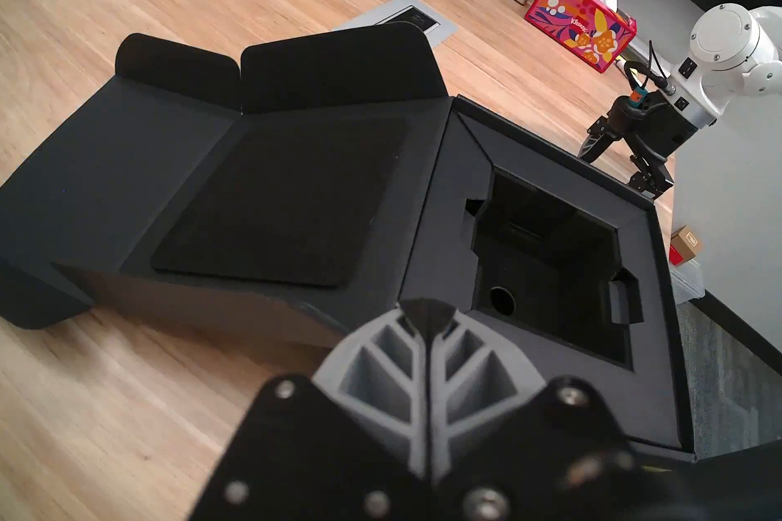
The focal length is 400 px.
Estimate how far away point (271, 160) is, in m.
0.303
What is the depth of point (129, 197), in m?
0.300
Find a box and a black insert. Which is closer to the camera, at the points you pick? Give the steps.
Box: at (595, 32), depth ≈ 85.5 cm
Black insert: at (551, 277), depth ≈ 37.0 cm
Depths: 37.0 < 85.5
Closer to the camera: black insert
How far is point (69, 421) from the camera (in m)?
0.212
